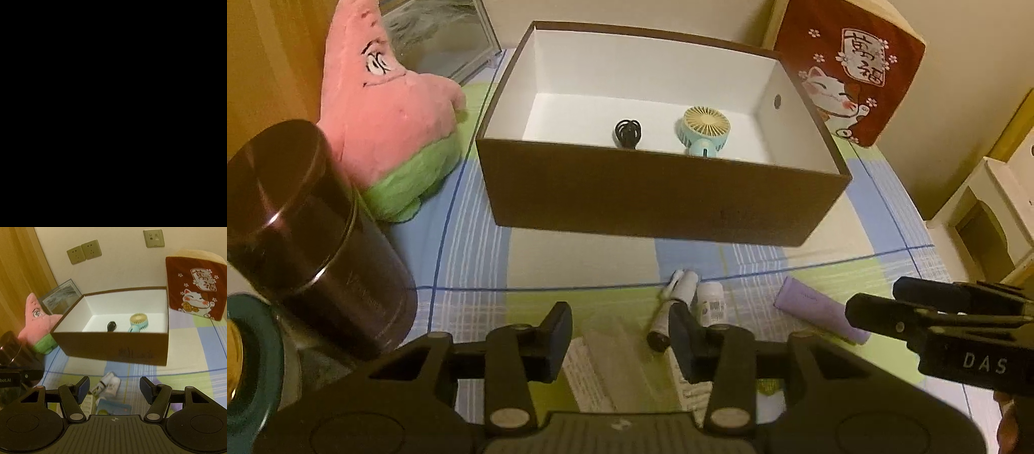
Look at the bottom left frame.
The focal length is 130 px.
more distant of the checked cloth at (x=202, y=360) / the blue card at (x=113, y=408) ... The checked cloth.
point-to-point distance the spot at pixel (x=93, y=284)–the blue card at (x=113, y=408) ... 612 mm.
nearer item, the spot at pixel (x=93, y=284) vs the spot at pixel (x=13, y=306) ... The spot at pixel (x=13, y=306).
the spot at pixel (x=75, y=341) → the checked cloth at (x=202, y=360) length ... 363 mm.
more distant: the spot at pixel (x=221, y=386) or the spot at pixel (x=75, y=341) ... The spot at pixel (x=75, y=341).
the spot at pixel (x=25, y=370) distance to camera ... 161 mm.
